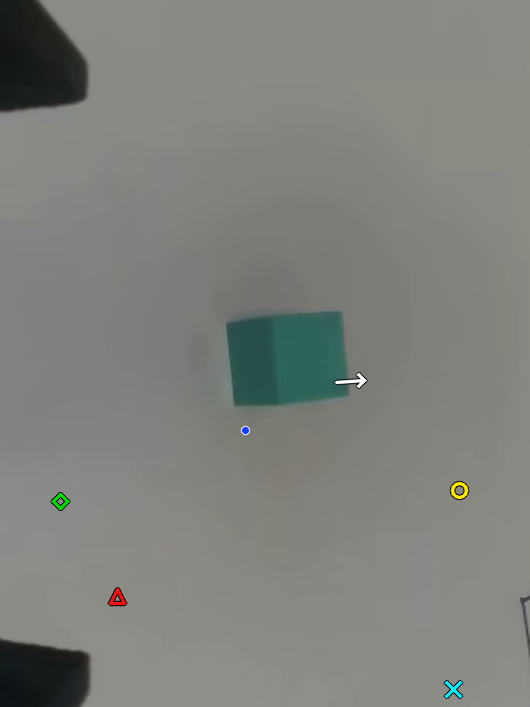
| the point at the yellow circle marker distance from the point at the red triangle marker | 8in |
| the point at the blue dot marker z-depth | 16in |
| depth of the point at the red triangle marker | 15in |
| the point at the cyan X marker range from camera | 19in |
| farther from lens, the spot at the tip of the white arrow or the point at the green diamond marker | the spot at the tip of the white arrow |
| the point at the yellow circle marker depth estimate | 19in |
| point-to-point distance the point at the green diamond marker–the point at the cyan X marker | 10in |
